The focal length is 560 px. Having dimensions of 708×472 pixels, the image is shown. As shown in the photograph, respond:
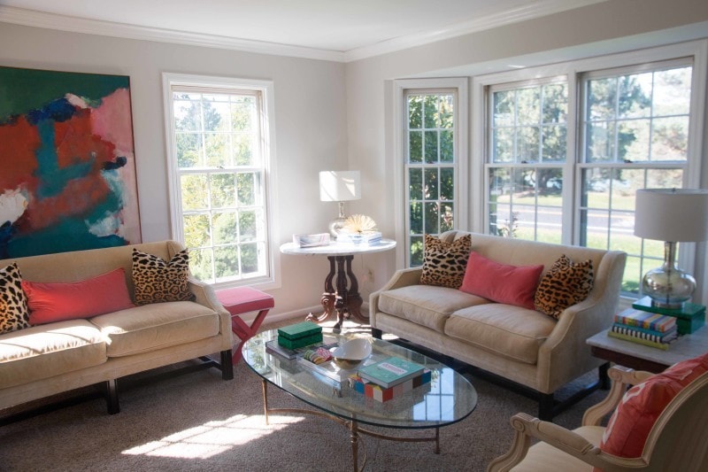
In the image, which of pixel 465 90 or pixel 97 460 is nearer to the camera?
pixel 97 460

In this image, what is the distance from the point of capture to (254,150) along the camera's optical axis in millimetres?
5020

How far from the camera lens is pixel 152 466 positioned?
279 centimetres

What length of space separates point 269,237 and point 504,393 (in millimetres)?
2540

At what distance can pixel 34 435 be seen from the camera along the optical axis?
123 inches

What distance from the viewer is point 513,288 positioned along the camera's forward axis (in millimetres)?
3594

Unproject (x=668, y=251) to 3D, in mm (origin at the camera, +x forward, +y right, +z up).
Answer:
(3068, 1731, -83)

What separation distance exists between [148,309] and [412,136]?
2.76 metres

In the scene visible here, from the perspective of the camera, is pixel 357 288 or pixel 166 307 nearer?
pixel 166 307

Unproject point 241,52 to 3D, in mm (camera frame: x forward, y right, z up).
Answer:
(4773, -966, 1568)

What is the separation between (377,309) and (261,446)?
4.91 ft

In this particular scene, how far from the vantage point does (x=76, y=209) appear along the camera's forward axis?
160 inches

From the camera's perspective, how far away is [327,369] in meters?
2.79

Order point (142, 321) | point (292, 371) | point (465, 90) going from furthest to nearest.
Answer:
1. point (465, 90)
2. point (142, 321)
3. point (292, 371)

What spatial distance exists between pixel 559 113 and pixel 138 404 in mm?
3672

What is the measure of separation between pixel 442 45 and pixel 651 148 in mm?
1772

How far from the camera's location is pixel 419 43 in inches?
185

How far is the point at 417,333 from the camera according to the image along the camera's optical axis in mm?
3807

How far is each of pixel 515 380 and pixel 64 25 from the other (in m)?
3.81

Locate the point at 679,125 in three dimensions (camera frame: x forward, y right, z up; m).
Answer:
(3.68, 2.15, 0.73)

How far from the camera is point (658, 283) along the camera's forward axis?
307cm

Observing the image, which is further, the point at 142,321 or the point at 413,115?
the point at 413,115

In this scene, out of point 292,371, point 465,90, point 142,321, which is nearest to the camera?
point 292,371
